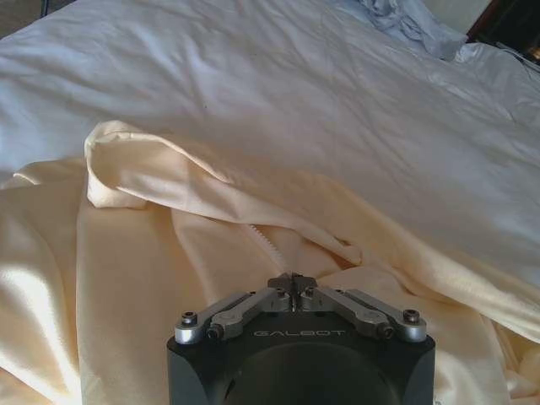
The image puts pixel column 384, row 191 at a depth of 45.2cm.
From the viewpoint of this photo, pixel column 137, row 355 is 15.2cm away.
The estimated depth of pixel column 188, row 20 from the camera is 54.6cm.
The distance from the camera to pixel column 219, row 263 is 21.5cm.
